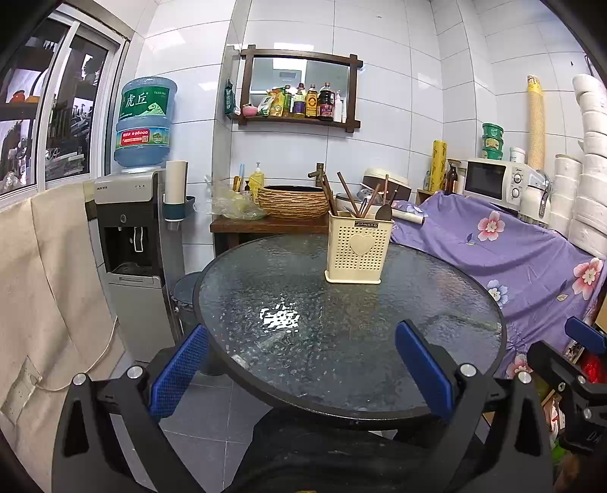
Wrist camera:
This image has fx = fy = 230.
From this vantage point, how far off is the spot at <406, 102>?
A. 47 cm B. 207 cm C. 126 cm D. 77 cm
C

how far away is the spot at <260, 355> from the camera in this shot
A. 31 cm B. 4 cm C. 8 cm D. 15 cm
A

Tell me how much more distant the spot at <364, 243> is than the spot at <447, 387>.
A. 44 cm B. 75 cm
A

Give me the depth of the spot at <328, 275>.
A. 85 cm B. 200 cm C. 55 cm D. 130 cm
C

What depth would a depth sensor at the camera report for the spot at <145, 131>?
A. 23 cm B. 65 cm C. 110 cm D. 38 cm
B

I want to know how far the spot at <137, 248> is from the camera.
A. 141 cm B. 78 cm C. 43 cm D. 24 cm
B

